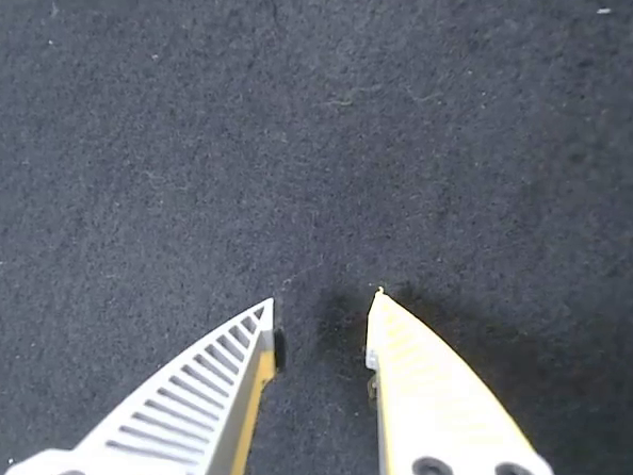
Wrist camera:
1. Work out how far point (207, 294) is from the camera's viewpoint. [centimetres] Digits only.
14.0
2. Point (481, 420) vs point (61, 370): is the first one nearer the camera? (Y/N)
Y
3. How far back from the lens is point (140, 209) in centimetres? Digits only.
14.6
